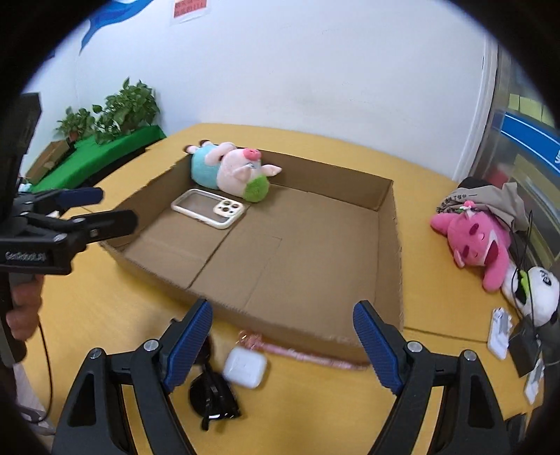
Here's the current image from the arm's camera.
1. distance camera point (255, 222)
Maybe 384 mm.
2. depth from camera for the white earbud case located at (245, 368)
Approximately 197 mm.
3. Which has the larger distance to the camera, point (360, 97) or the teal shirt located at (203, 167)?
Point (360, 97) is the more distant one.
